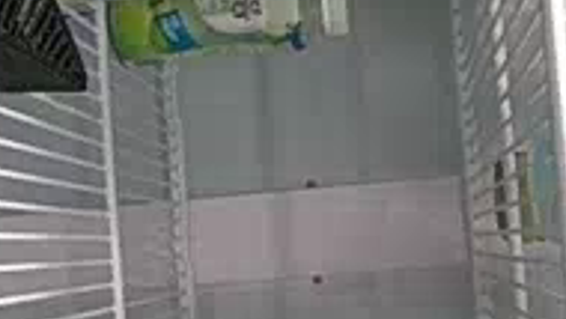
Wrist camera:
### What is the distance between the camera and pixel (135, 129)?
Seen from the camera, pixel (135, 129) lies at a depth of 61.7 centimeters.

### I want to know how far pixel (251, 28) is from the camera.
In camera coordinates, pixel (251, 28) has a depth of 48.5 centimeters.

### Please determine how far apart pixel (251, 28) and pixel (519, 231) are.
From pixel (251, 28) to pixel (519, 231) it is 23.7 centimeters.

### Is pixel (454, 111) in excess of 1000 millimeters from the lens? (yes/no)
no

